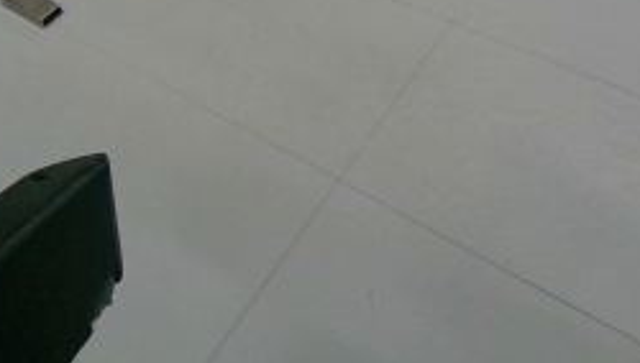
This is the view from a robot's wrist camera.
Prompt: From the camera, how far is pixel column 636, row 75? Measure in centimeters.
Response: 22.3 centimeters

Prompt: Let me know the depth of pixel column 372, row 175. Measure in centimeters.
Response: 21.4 centimeters

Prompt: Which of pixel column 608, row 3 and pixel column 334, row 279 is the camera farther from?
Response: Pixel column 608, row 3

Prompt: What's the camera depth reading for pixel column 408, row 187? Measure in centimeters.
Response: 21.0 centimeters

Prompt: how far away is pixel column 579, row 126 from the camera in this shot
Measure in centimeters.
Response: 21.5 centimeters

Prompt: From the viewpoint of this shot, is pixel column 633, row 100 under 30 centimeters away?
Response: Yes

